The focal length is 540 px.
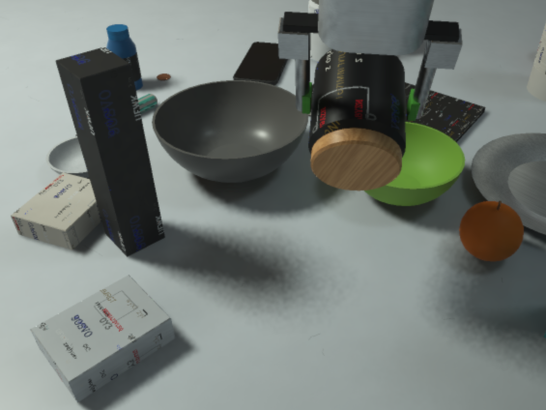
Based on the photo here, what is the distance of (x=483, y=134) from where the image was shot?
74.4 centimetres

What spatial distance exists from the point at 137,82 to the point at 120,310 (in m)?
0.471

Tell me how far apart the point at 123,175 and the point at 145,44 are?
0.546 metres

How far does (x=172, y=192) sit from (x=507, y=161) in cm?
42.2

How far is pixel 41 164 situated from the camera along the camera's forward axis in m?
0.704

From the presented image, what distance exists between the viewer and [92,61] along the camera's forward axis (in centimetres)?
47.1

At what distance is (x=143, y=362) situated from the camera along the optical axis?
18.58 inches

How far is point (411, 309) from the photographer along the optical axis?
50.6cm

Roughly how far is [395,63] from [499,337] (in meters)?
0.261

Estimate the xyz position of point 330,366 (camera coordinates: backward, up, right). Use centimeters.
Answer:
(-46.1, -13.8, 5.0)

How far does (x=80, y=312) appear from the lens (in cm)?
47.9

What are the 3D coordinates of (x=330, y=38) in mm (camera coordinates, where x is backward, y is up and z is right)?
(-353, 108, 38)

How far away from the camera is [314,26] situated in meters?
0.372

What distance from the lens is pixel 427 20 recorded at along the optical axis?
34.0 cm

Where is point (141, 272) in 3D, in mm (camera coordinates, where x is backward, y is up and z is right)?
(-554, -67, -131)

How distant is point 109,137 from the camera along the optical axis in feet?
1.606
